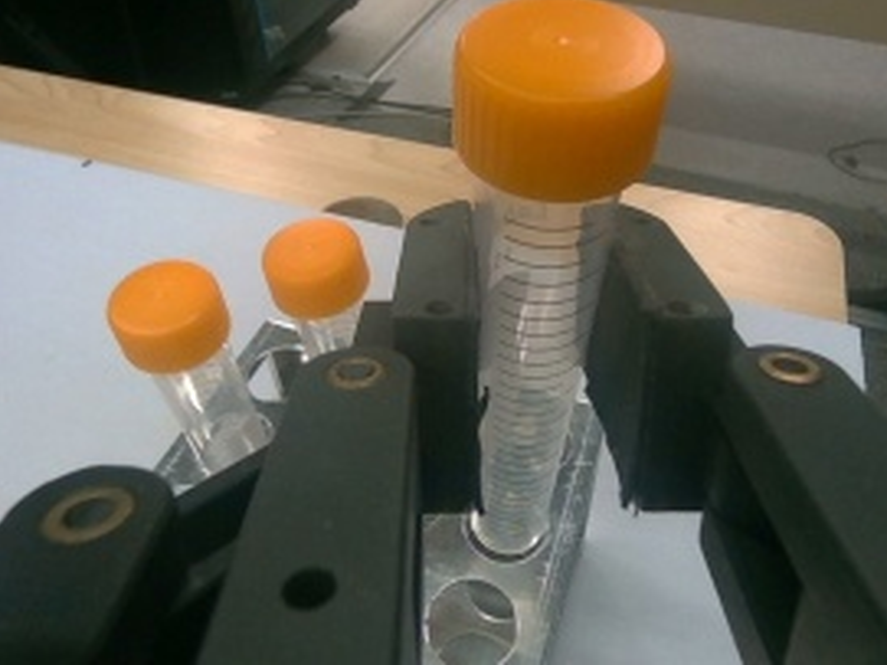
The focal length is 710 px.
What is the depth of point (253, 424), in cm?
16.4
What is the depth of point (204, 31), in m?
1.51
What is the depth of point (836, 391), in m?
0.07
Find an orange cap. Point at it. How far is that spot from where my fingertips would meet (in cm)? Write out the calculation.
Where the fingertips would meet: at (536, 313), depth: about 11.2 cm
Orange cap: at (561, 63), depth: about 6.2 cm
Ahead = object depth - fingertip depth = 6.2 - 11.2 = -5.0 cm
Right of the fingertips: about -0.2 cm
Down from the fingertips: about -2.5 cm
Straight-line distance = sqrt(ahead^2 + right^2 + down^2) = sqrt((-5.0)^2 + (-0.2)^2 + (-2.5)^2) = 5.6 cm
